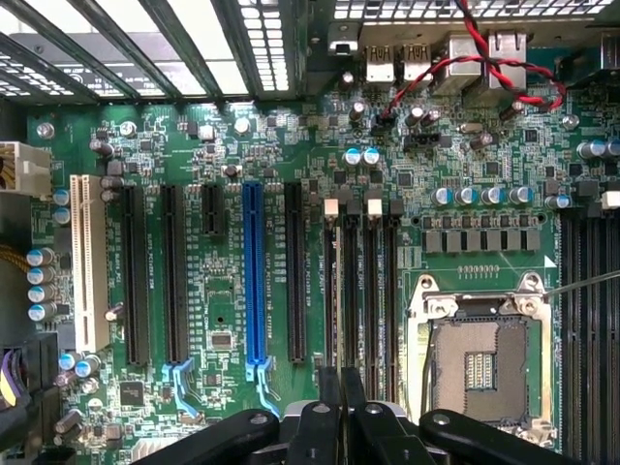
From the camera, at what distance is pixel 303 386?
199mm

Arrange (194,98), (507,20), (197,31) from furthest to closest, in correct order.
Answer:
(194,98)
(507,20)
(197,31)

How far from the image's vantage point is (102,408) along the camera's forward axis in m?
0.20

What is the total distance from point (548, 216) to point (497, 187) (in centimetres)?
3.2

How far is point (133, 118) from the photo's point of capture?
0.638 feet

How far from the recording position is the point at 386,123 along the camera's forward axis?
0.595ft

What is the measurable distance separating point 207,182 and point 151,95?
50 mm

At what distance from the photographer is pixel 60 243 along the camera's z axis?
7.59 inches

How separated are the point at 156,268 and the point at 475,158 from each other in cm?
17.5

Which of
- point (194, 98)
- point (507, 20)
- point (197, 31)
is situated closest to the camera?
point (197, 31)

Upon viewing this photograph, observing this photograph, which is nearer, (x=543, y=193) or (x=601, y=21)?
(x=601, y=21)

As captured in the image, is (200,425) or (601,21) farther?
(200,425)

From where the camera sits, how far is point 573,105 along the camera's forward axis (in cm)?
19.7

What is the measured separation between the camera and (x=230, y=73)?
0.539 ft

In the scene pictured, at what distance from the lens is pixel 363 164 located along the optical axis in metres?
0.20

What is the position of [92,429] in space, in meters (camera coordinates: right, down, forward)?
(-0.114, 0.101, 0.198)

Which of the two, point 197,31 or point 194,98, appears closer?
point 197,31

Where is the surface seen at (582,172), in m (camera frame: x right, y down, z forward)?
(0.144, -0.034, 0.198)

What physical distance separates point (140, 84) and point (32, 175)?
67mm

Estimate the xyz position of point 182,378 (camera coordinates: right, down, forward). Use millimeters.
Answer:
(-63, 71, 189)

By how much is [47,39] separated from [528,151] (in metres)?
0.22

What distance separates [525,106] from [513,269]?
0.281 feet

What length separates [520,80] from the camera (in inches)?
6.61
